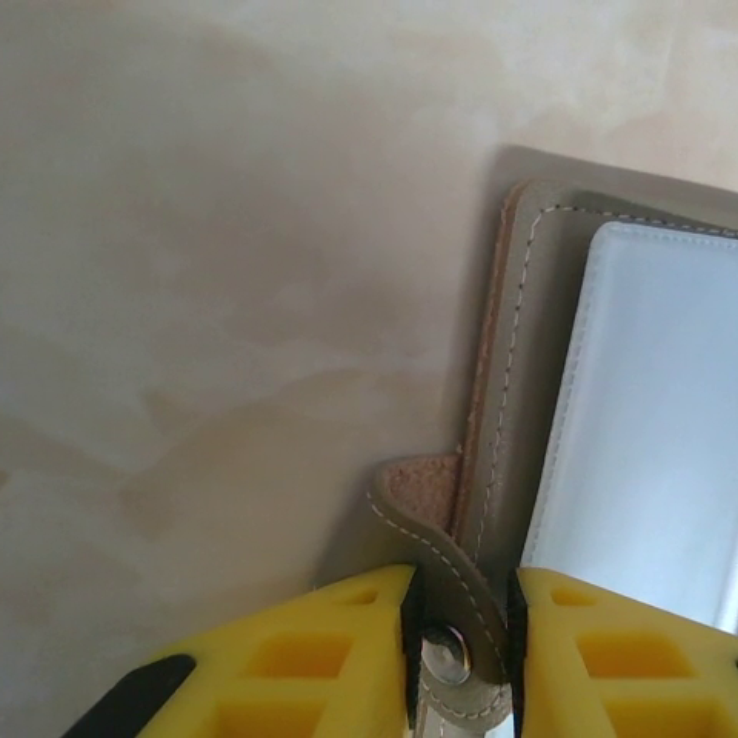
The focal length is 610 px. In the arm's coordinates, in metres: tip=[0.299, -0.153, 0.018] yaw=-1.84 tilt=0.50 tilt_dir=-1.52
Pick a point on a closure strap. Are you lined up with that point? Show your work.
Closure strap: at (440, 531)
Going straight down, the gripper lands at: (465, 594)
Gap right in the picture: about -0.004 m
Gap up in the picture: about 0.012 m
Picture right, in the arm's axes = (cos(yaw), sin(yaw)) = (cos(-1.84), sin(-1.84)) = (-0.266, -0.964)
Picture up, in the arm's axes = (-sin(yaw), cos(yaw)) = (0.964, -0.266)
Move = gap right * picture right + gap up * picture up = -0.004 * (-0.266, -0.964) + 0.012 * (0.964, -0.266) = (0.013, 0.001) m
Goal = tip + move = (0.299, -0.153) + (0.013, 0.001) = (0.312, -0.152) m
Length of the move = sqrt(0.013^2 + 0.001^2) = 0.013 m
Lined up (within 0.02 m)? 0.013 < 0.02, so yes
